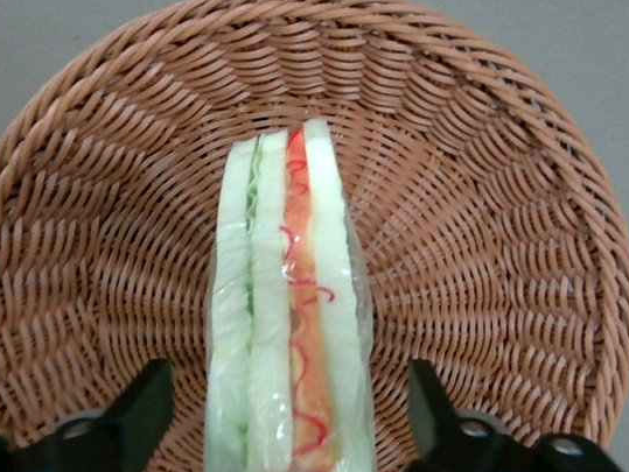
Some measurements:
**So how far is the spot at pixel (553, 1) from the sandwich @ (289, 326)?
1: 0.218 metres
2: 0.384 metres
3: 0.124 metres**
1

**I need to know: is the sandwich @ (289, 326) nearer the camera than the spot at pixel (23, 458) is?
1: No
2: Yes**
1

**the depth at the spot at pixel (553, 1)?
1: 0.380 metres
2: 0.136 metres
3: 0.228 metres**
3

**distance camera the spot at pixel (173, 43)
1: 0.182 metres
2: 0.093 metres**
1

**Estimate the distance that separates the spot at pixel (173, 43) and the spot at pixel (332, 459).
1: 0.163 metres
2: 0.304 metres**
1

